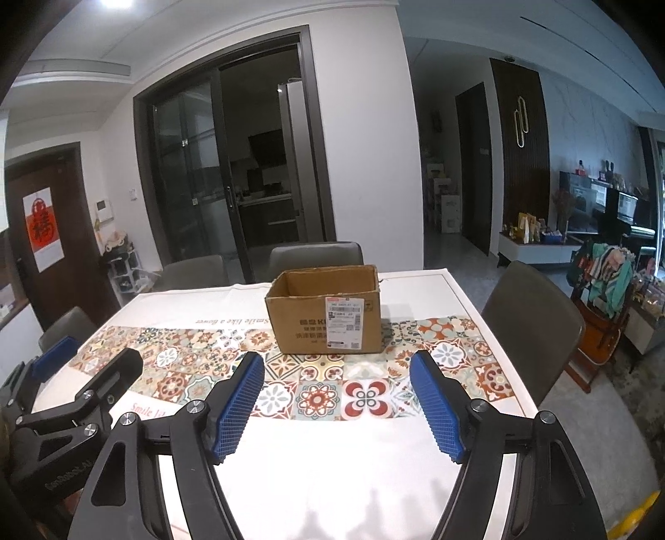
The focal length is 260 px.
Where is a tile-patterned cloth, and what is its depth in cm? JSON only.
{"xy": [183, 362], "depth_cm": 56.2}
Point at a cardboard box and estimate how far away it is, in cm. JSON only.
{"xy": [319, 310], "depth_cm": 49.9}
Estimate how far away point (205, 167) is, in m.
1.595
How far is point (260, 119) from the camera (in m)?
2.994
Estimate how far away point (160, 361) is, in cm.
57.1
